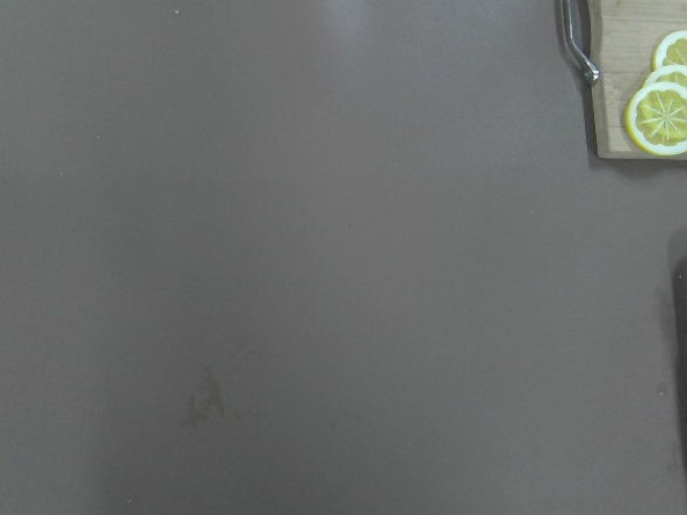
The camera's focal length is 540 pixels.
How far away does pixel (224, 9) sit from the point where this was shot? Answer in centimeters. 42.1 centimeters.
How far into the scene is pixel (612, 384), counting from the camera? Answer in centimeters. 40.8 centimeters.
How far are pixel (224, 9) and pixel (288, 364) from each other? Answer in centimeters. 27.8 centimeters.
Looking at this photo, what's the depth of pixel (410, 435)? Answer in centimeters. 38.8 centimeters.
